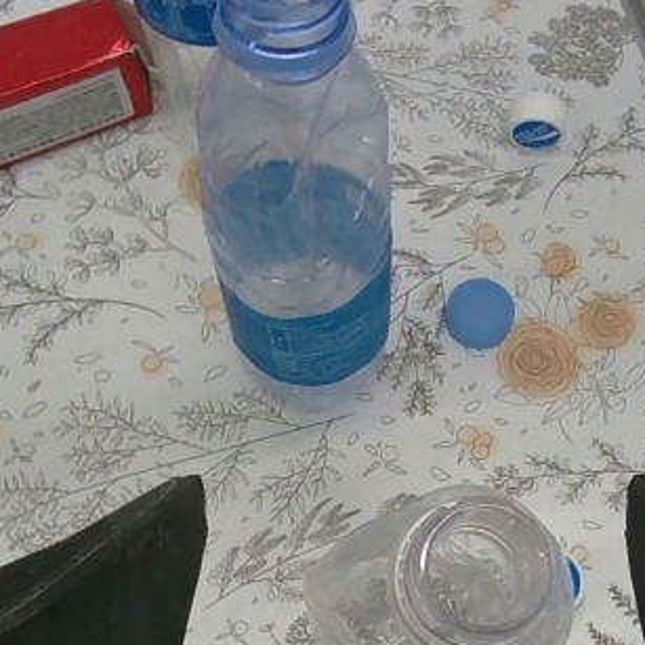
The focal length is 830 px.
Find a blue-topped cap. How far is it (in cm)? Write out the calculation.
Pixel: (477, 314)
Edge pixels: (480, 280), (480, 349)
Size in the image = 349 - 280 = 69 px
Physical size: about 3.3 cm
Distance from the camera = focal length * physical size / size in the image = 830 * 3.3 / 69 = 39.7 cm
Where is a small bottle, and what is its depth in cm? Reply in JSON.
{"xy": [290, 108], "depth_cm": 20.2}
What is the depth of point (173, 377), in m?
0.374
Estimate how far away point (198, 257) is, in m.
0.397
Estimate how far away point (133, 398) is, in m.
0.369
